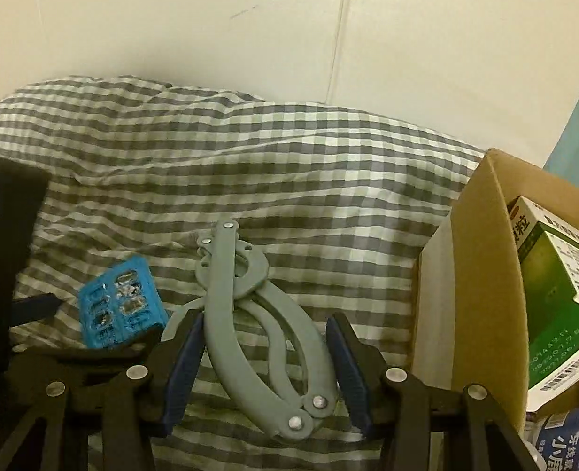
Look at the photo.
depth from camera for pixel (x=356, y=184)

8.3 in

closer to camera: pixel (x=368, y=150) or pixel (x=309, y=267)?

pixel (x=309, y=267)

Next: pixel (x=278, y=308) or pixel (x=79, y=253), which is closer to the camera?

pixel (x=278, y=308)

